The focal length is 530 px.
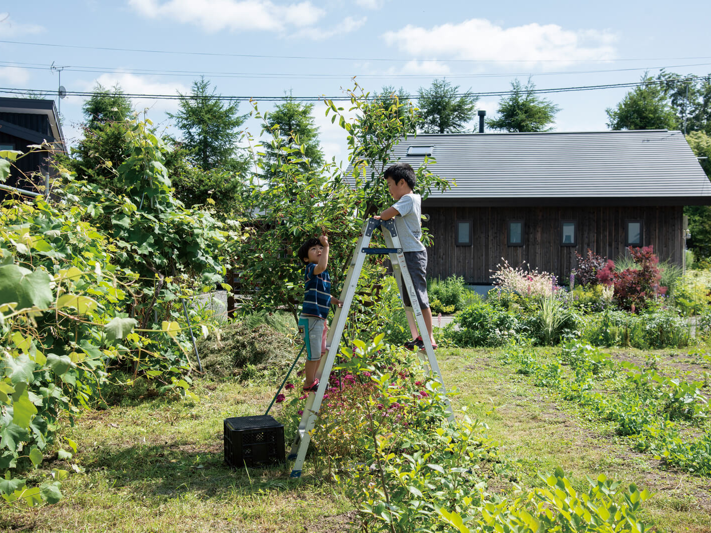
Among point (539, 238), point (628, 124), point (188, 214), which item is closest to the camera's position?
point (188, 214)

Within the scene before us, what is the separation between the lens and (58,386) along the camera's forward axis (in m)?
3.43

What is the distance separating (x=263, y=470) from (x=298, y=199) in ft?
6.82

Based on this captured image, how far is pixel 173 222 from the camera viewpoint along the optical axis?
5267mm

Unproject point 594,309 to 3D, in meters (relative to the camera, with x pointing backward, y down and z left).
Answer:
(-11.15, 0.91, -5.03)

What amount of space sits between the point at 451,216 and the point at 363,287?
12.3 meters

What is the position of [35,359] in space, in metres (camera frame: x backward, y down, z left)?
(-2.02, 0.35, 1.22)

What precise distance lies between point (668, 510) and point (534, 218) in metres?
13.9

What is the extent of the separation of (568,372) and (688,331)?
3.08 metres

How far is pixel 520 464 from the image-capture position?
12.1 ft

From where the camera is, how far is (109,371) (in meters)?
6.27

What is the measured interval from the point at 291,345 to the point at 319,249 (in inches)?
134

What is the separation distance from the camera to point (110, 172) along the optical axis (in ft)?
45.4

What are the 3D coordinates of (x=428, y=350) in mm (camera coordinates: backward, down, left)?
(-3772, 593, -516)

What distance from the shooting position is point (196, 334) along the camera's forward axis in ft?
21.5

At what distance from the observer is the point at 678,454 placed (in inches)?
148

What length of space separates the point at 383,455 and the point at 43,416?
2073 millimetres

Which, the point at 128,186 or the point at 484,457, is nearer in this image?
the point at 484,457

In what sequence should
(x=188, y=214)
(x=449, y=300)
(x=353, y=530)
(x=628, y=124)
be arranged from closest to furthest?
(x=353, y=530) < (x=188, y=214) < (x=449, y=300) < (x=628, y=124)

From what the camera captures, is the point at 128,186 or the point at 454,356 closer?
the point at 128,186

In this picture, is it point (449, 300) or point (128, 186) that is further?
point (449, 300)

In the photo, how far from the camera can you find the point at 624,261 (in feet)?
44.7

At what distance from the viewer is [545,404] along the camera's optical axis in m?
5.34
